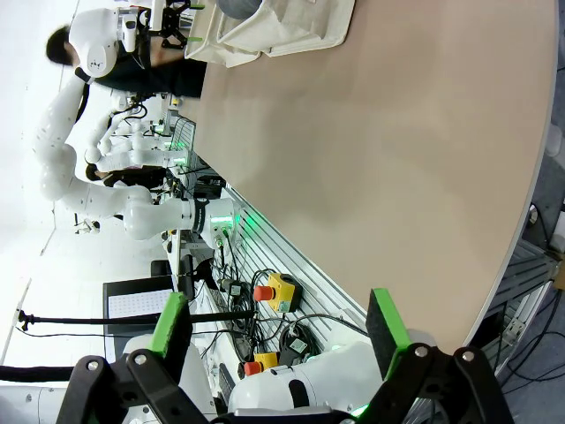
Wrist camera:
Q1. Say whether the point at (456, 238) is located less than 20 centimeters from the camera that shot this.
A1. no

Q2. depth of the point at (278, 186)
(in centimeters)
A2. about 56.7 centimeters

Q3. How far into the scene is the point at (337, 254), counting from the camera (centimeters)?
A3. about 41.4 centimeters

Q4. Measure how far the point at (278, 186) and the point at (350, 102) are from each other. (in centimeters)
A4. about 21.9 centimeters

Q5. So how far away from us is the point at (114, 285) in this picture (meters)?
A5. about 1.363 meters

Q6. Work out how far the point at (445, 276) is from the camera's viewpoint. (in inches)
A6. about 10.6 inches

